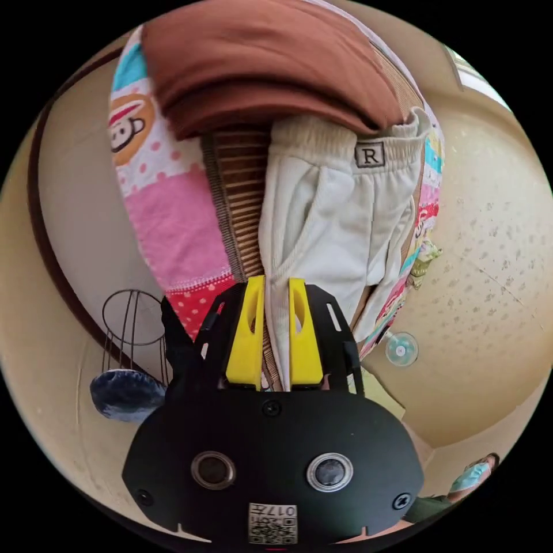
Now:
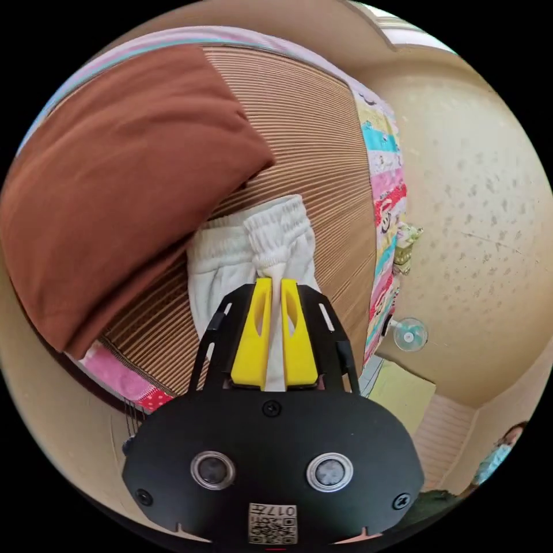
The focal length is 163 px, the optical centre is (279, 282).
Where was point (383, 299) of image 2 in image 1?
[392, 304]
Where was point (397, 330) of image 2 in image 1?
[390, 341]
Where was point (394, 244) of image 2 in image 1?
[416, 255]
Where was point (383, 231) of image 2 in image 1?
[416, 236]
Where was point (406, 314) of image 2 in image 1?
[404, 328]
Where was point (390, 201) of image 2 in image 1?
[426, 213]
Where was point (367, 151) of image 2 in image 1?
[424, 161]
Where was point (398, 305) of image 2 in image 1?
[398, 317]
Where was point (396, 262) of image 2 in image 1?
[412, 273]
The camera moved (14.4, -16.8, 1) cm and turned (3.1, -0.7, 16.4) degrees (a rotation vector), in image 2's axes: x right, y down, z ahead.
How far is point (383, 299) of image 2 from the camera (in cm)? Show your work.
In image 1: (392, 304)
Lens distortion: too large to triangulate
Depth ~ 106.0 cm
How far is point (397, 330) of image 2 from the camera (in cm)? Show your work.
In image 1: (390, 341)
Lens distortion: too large to triangulate
Depth ~ 134.5 cm
